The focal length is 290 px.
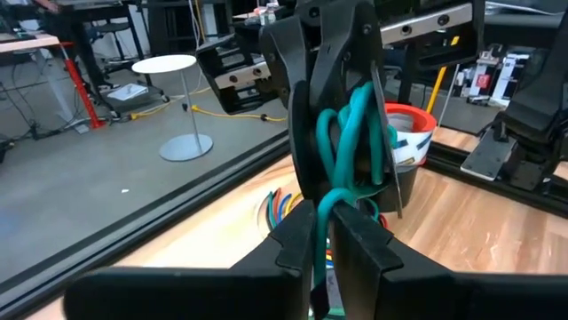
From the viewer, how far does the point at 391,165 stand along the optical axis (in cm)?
12.2

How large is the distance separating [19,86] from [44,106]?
237mm

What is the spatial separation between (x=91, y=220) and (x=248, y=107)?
1.846 m

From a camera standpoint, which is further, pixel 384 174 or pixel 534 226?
pixel 534 226

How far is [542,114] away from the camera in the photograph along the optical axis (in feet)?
1.198

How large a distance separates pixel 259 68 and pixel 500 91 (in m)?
3.178

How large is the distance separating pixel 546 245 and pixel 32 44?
3152 mm

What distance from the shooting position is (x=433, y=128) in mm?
377

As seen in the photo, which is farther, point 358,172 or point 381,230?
point 358,172

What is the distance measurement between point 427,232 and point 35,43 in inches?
119.08

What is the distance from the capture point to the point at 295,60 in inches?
6.39

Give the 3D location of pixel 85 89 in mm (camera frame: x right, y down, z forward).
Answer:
(-2075, -759, 2937)

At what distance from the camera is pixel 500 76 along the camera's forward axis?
2.594 meters

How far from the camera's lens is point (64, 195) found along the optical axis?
187.4 centimetres

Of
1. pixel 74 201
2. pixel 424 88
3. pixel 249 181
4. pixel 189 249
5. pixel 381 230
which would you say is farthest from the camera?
pixel 424 88

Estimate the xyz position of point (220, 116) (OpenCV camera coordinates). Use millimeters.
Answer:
(-662, -470, 2874)

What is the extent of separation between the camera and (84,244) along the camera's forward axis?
1.509m

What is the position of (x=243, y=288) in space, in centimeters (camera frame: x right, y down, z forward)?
(-0.5, 1.5, 3.5)

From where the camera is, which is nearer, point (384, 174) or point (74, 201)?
point (384, 174)

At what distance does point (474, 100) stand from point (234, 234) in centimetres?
308.3

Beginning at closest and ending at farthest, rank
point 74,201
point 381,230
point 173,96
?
point 381,230 → point 74,201 → point 173,96

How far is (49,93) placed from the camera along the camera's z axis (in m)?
2.846

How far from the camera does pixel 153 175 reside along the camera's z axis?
202.5 cm
